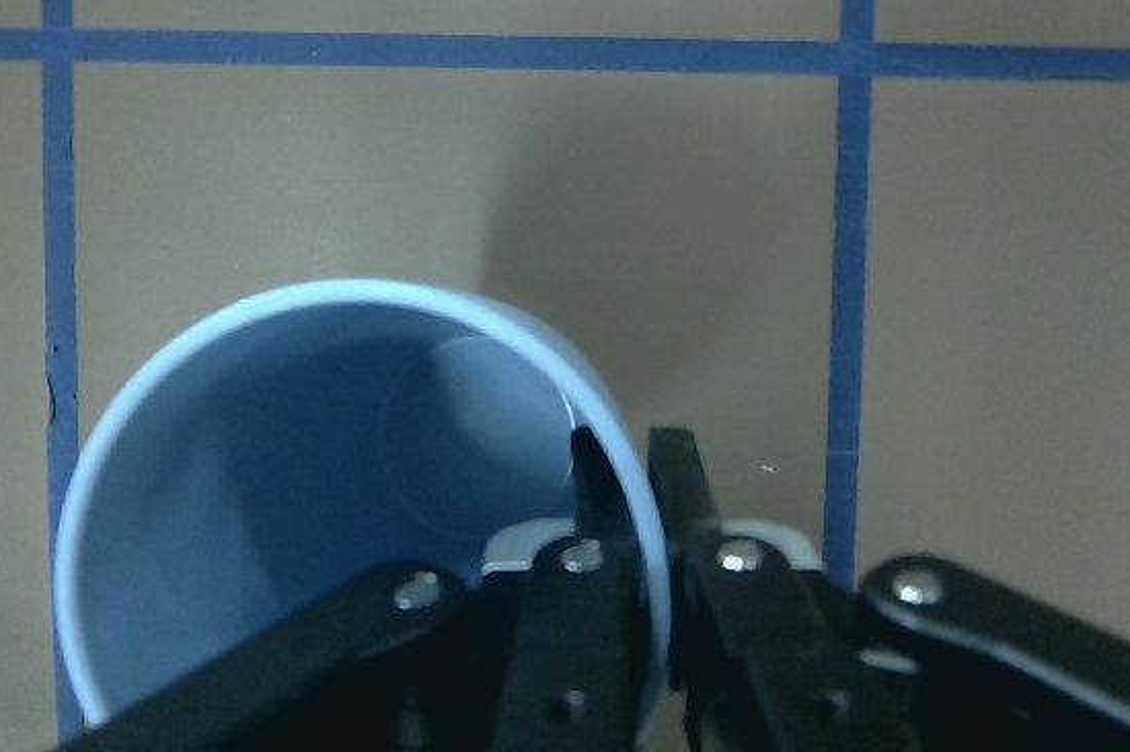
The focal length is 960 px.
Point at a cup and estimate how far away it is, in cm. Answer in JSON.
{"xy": [333, 428], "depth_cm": 21.5}
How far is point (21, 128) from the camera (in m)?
0.301
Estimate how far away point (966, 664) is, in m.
0.099
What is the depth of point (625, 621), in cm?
10.4
